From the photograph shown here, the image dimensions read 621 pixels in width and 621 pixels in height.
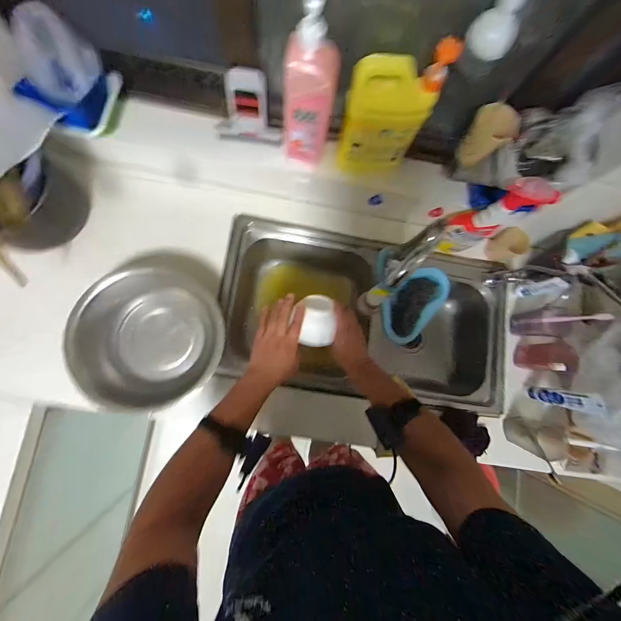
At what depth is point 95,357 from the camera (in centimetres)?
56.8

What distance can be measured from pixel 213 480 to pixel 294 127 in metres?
0.639

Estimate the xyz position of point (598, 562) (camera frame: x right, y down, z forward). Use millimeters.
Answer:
(992, 869, 921)

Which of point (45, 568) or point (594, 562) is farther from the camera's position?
point (594, 562)

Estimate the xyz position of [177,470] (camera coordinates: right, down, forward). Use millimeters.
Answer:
(-191, 229, 383)

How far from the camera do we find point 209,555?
67.0cm

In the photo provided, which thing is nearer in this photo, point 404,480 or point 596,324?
point 404,480

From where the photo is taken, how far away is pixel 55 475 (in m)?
0.756

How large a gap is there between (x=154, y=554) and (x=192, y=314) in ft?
1.442

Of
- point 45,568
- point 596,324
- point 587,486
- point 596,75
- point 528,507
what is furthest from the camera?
point 528,507

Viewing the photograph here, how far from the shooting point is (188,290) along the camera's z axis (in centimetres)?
61.9

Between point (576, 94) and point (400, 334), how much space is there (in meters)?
0.551

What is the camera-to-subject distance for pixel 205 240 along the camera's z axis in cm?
84.8

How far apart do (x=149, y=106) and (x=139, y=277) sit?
408mm

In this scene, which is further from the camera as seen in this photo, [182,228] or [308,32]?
[182,228]

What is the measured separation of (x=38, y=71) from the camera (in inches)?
19.86

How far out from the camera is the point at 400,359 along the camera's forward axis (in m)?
0.808

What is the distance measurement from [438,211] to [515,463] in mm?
628

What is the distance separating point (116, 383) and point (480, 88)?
0.999 metres

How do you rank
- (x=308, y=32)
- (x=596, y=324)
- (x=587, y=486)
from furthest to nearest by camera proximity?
(x=587, y=486) > (x=596, y=324) > (x=308, y=32)

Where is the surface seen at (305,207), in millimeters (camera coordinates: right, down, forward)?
(-15, -320, 831)

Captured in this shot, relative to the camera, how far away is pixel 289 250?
846 millimetres

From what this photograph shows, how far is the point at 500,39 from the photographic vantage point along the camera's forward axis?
352mm
